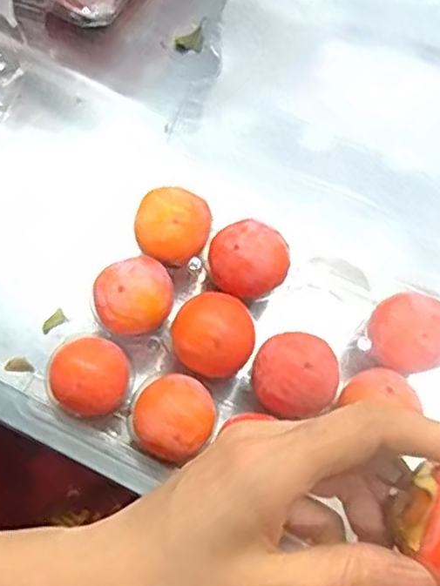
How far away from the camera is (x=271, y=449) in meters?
0.242

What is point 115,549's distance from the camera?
9.62 inches

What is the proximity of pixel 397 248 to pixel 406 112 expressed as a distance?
7.4 cm

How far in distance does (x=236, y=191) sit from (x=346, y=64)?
0.091 metres

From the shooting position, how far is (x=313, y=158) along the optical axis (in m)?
0.382

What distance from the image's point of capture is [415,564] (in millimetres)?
241

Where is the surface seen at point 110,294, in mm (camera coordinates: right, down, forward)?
(-55, 1, 329)

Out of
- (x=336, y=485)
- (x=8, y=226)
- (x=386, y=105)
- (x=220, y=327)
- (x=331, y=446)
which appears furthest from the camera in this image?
(x=8, y=226)

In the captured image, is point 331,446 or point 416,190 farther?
point 416,190

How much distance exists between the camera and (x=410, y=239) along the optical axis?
1.210 feet

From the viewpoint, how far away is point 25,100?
0.409 meters

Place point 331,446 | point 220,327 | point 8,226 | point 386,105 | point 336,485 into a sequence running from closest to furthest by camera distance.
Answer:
point 331,446 → point 336,485 → point 220,327 → point 386,105 → point 8,226

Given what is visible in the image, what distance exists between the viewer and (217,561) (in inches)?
9.35

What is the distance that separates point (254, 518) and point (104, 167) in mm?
269

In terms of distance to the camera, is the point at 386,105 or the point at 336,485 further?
the point at 386,105

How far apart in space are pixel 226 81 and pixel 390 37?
9.0cm

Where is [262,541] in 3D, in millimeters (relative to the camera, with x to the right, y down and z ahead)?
(15, 90, 244)

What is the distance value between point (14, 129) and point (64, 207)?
0.191ft

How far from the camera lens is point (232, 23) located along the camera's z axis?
35.7 centimetres

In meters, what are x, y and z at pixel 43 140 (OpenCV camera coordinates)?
(-0.114, -0.098, 0.420)

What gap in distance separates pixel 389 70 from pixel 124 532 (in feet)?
0.886

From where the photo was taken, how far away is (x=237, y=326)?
329mm

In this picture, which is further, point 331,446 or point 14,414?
point 14,414
